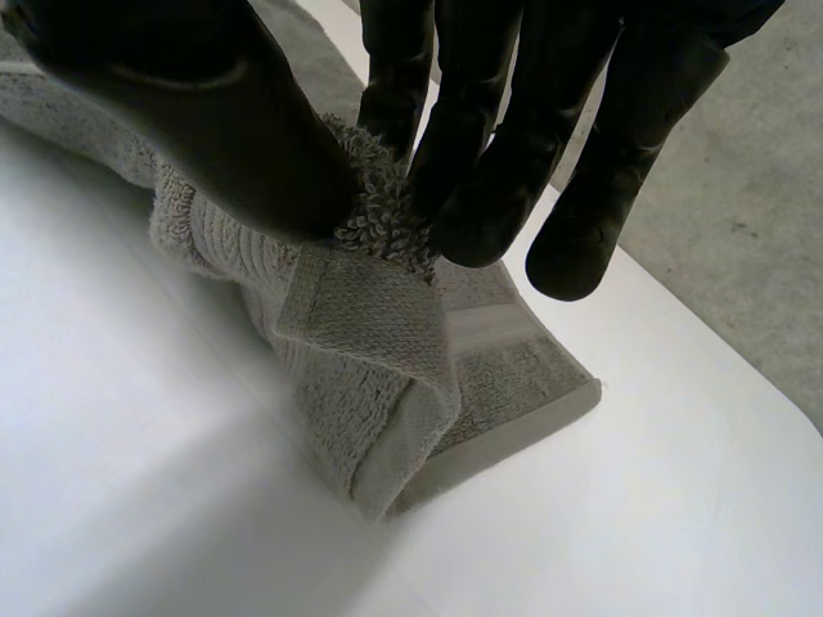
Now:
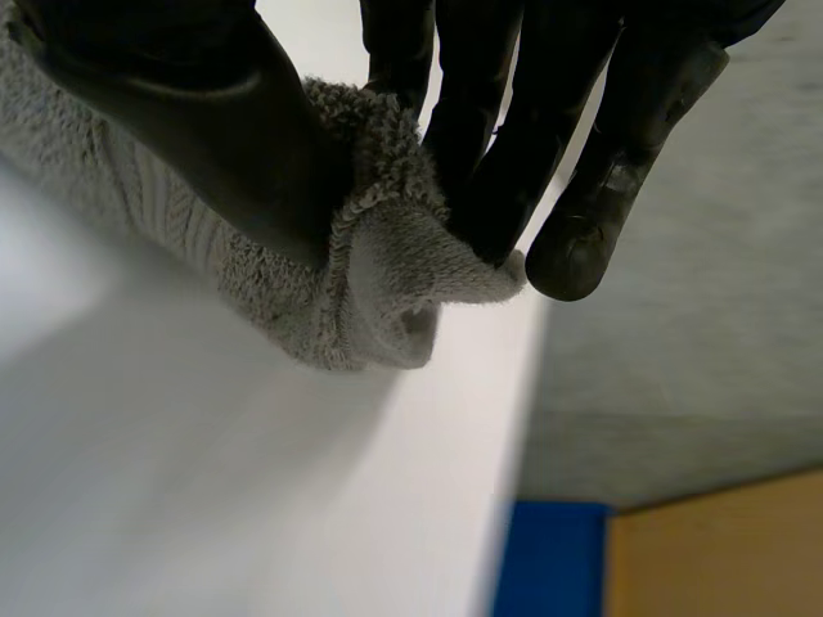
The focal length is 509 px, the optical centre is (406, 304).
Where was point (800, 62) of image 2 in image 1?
out of view
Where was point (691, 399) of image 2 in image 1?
out of view
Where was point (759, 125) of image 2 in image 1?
out of view
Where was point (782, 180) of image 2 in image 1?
out of view
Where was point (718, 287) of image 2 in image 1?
out of view
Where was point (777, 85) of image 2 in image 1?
out of view
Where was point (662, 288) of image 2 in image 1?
out of view
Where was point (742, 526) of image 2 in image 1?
out of view
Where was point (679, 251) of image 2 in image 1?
out of view
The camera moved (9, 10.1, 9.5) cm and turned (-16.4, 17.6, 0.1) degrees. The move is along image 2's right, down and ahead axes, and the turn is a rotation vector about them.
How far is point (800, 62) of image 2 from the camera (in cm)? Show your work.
Same point in image 1: out of view, so can't triangulate
Depth ≈ 48.7 cm
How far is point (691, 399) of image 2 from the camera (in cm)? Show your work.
Same point in image 1: out of view, so can't triangulate
Depth ≈ 76.4 cm
